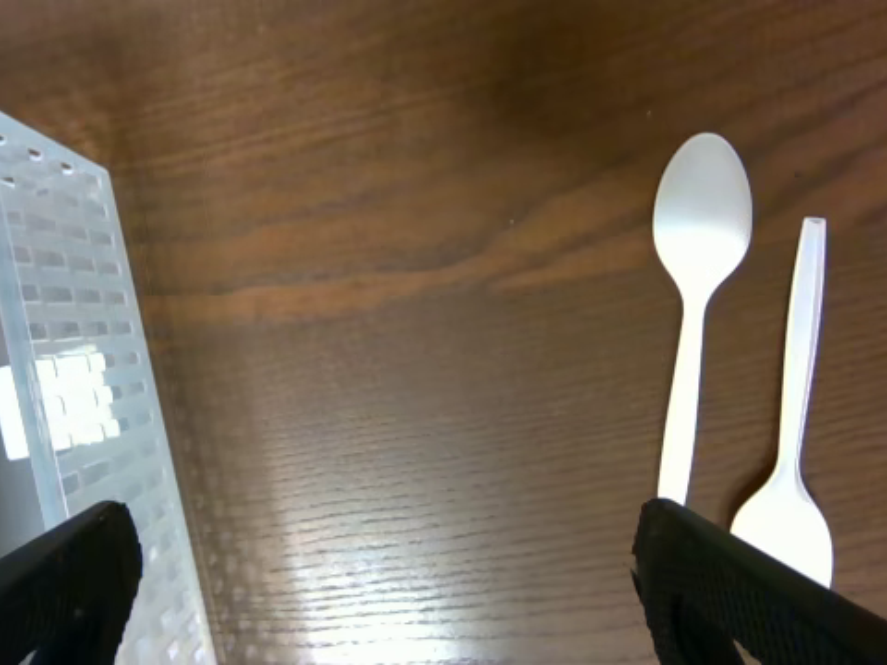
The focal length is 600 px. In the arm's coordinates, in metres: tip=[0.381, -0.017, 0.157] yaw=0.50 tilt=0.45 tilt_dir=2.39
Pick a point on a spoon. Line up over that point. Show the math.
Spoon: at (703, 196)
Going straight down, the gripper lands at: (435, 411)
Offset right in the picture: about 0.107 m
Offset up in the picture: about 0.090 m
Picture right, in the arm's axes = (cos(yaw), sin(yaw)) = (cos(0.50), sin(0.50)) = (0.878, 0.479)
Picture up, in the arm's axes = (-sin(yaw), cos(yaw)) = (-0.479, 0.878)
Move = offset right * picture right + offset up * picture up = 0.107 * (0.878, 0.479) + 0.090 * (-0.479, 0.878) = (0.051, 0.130) m
New position = tip + move = (0.381, -0.017) + (0.051, 0.130) = (0.432, 0.113) m
Length of the move = sqrt(0.051^2 + 0.130^2) = 0.140 m
Lined up to begin with (within 0.02 m)? 0.140 >= 0.02, so no
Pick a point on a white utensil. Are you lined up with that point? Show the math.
White utensil: at (780, 525)
Going straight down, the gripper lands at: (435, 411)
Offset right in the picture: about 0.136 m
Offset up in the picture: about -0.040 m
Picture right, in the arm's axes = (cos(yaw), sin(yaw)) = (cos(0.50), sin(0.50)) = (0.878, 0.479)
Picture up, in the arm's axes = (-sin(yaw), cos(yaw)) = (-0.479, 0.878)
Move = offset right * picture right + offset up * picture up = 0.136 * (0.878, 0.479) + (-0.040) * (-0.479, 0.878) = (0.139, 0.030) m
New position = tip + move = (0.381, -0.017) + (0.139, 0.030) = (0.520, 0.013) m
Length of the move = sqrt(0.139^2 + 0.030^2) = 0.142 m
Lined up (within 0.02 m)? 0.142 >= 0.02, so no
